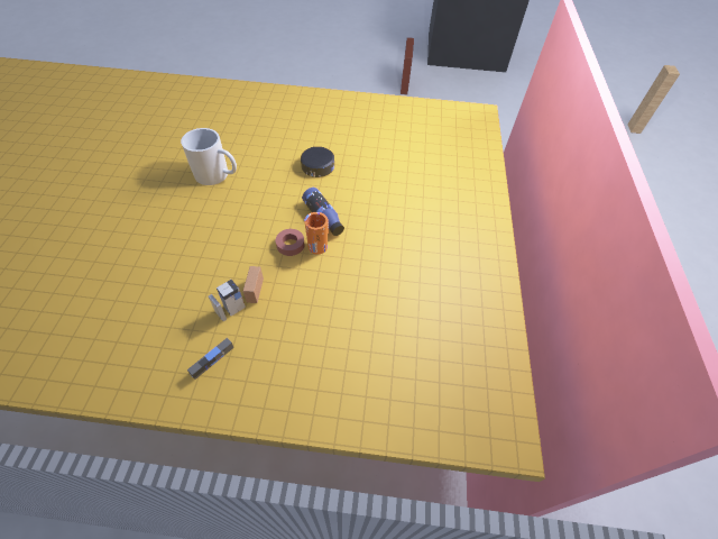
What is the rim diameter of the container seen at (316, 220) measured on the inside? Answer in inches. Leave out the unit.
1.5
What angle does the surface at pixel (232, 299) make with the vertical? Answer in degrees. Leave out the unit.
1
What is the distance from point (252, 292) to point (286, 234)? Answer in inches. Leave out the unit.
6.9
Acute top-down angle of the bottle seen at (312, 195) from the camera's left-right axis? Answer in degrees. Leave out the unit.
58
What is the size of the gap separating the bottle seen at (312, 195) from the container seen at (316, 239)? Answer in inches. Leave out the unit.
0.6
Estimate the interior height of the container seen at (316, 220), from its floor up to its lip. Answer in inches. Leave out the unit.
3.0
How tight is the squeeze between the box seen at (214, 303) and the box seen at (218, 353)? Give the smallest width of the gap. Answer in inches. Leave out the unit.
1.9
